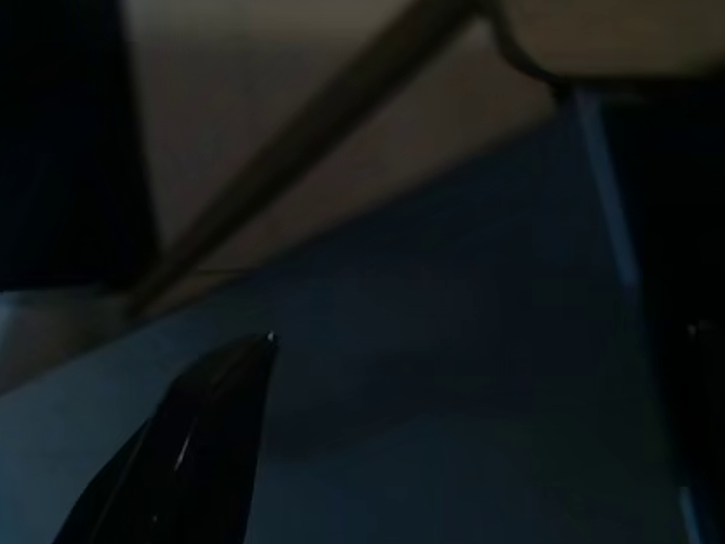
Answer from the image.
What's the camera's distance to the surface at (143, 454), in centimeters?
8.3 cm.

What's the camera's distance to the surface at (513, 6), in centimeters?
36.6 cm.

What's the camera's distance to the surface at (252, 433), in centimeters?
10.3 cm.

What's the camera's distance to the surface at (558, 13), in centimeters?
39.1 cm.

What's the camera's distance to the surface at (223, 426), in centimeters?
9.0 cm.

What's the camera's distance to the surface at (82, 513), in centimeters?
7.8 cm.

